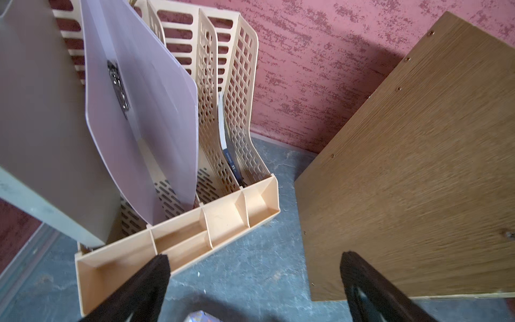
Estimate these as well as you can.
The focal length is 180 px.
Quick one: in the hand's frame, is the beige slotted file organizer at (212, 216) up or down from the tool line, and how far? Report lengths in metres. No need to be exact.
0.17m down.

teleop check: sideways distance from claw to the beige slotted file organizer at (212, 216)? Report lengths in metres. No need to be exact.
0.09m to the left.

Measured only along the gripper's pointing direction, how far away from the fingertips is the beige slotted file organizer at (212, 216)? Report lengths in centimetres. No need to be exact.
Around 21cm.

